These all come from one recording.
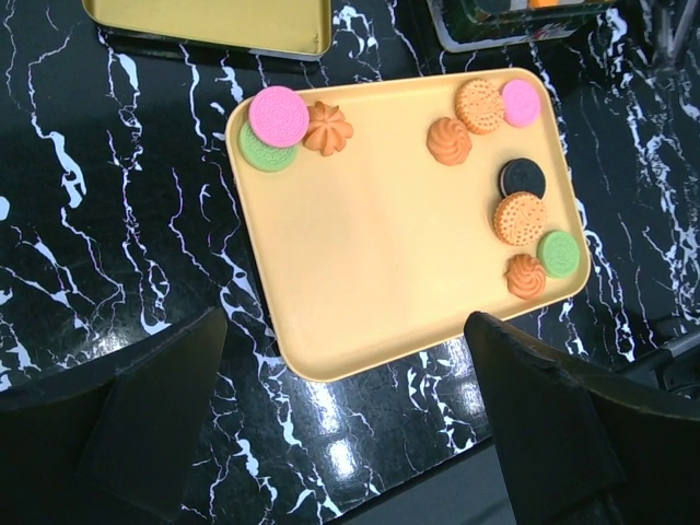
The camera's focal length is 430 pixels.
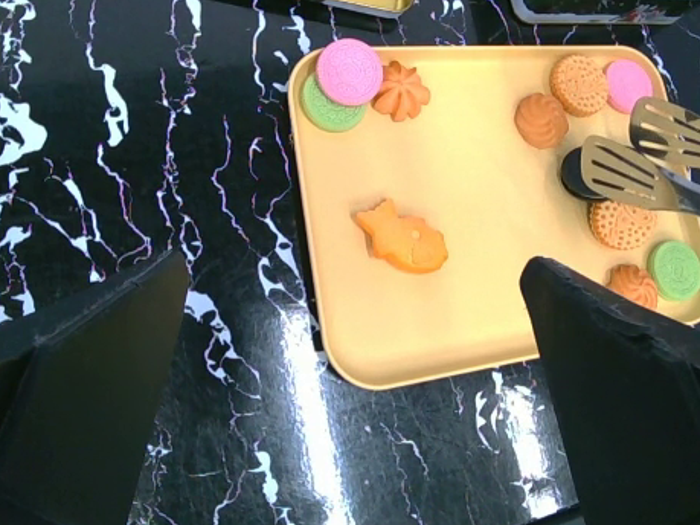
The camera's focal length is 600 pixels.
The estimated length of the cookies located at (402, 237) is 64 millimetres.
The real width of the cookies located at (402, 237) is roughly 35 millimetres.
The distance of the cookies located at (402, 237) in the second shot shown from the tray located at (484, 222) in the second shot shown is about 70 millimetres.
